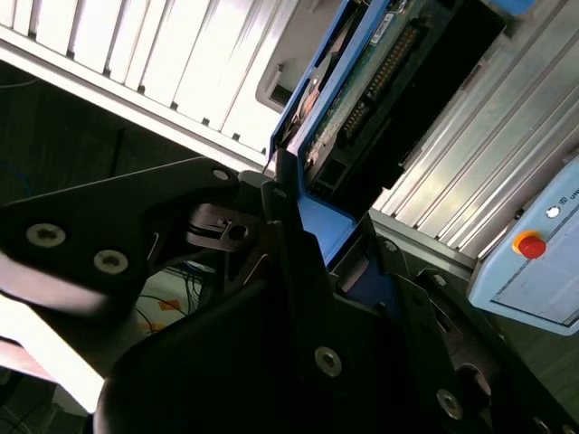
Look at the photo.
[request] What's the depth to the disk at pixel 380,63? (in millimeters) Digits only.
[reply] 116
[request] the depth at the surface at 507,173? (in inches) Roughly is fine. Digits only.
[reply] 18
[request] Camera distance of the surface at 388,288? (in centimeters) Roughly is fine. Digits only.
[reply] 10
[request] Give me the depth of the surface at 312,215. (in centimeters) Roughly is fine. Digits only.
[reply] 13
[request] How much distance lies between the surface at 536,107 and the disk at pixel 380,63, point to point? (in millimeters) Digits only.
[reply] 412
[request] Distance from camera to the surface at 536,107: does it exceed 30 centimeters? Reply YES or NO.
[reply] YES
